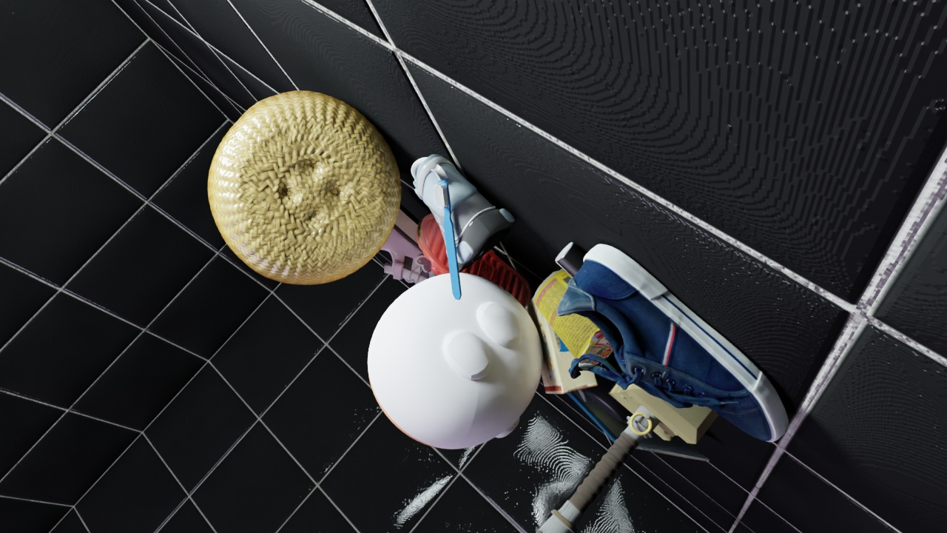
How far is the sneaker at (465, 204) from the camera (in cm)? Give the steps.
Edge pixels: (431, 154), (488, 249)
Real size parallel to the image plane ≈ 16.0 cm
Apparent size = √((488 − 431)² + (249 − 154)²) = 111 px
Focal length ≈ 680 px
Depth = focal length × real size / apparent size = 680 × 16.0 / 111 = 98.0 cm
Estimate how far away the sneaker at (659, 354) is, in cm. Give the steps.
Edge pixels: (576, 269), (778, 439)
Real size parallel to the image plane ≈ 29.1 cm
Apparent size = √((778 − 576)² + (439 − 269)²) = 264 px
Depth = focal length × real size / apparent size = 680 × 29.1 / 264 = 75.0 cm
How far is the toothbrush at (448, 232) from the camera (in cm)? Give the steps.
Edge pixels: (441, 179), (457, 300)
Real size parallel to the image plane ≈ 15.7 cm
Apparent size = √((457 − 441)² + (300 − 179)²) = 122 px
Depth = focal length × real size / apparent size = 680 × 15.7 / 122 = 87.5 cm
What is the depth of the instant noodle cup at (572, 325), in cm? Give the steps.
Edge pixels: (555, 271), (605, 358)
Real size parallel to the image plane ≈ 13.4 cm
Apparent size = √((605 − 555)² + (358 − 271)²) = 100 px
Depth = focal length × real size / apparent size = 680 × 13.4 / 100 = 91.1 cm
